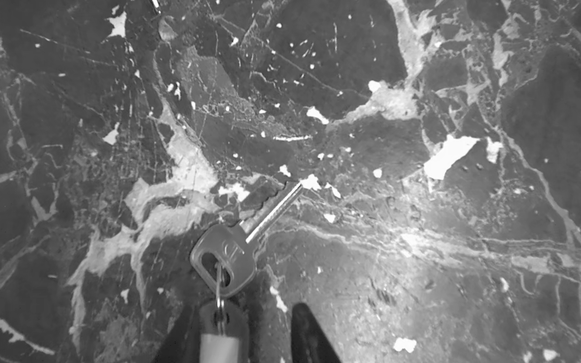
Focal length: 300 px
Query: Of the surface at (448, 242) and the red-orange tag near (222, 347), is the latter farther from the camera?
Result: no
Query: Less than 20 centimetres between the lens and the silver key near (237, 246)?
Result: yes
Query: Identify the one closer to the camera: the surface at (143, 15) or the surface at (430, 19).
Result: the surface at (143, 15)
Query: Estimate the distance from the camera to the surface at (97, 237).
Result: 11.6 centimetres
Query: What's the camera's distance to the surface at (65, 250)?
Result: 11.4 centimetres
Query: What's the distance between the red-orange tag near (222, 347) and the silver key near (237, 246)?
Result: 3.5 centimetres
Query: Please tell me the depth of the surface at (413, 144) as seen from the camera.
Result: 14.0 centimetres
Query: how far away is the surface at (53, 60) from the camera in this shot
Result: 11.9 centimetres
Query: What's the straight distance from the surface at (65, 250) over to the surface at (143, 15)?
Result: 10.3 centimetres
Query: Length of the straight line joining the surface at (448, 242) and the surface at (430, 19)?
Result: 9.5 centimetres
